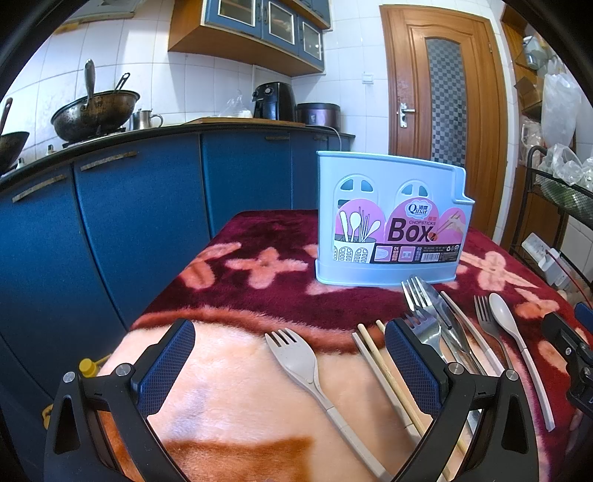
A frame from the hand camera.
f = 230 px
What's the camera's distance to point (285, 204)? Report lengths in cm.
approximately 102.6 centimeters
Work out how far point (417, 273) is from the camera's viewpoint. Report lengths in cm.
approximately 23.7 centimeters
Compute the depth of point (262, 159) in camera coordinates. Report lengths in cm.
approximately 82.2 centimeters
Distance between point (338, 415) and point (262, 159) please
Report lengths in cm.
approximately 85.9 centimeters
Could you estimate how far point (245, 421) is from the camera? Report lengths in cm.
approximately 10.5 centimeters
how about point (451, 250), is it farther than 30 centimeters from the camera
no
